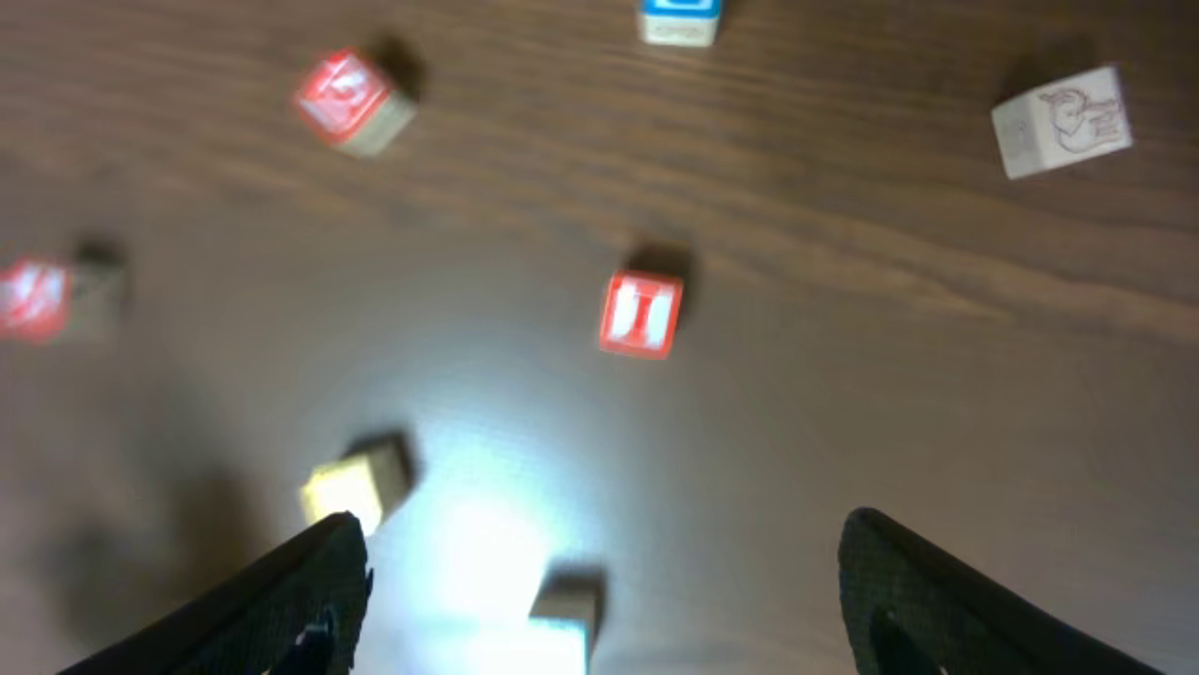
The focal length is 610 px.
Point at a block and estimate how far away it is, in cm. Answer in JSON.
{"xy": [1063, 122], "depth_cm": 22.9}
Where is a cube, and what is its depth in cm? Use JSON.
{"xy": [643, 302], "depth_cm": 25.5}
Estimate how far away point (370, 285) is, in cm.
29.9
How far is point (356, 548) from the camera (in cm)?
9.2
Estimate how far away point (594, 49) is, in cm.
27.4
